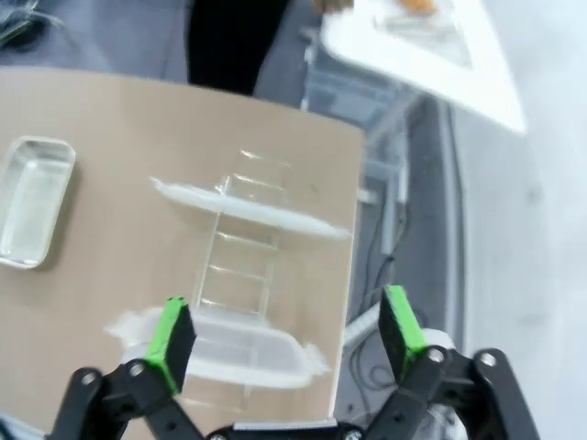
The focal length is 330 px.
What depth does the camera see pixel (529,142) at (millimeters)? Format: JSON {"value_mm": 1267}
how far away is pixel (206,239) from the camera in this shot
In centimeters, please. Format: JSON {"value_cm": 46.0}
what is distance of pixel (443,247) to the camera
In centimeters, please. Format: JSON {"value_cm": 180.2}
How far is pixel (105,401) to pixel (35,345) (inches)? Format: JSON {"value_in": 16.6}
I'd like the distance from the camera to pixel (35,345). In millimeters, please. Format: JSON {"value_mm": 341}
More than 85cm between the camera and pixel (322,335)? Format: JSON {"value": false}
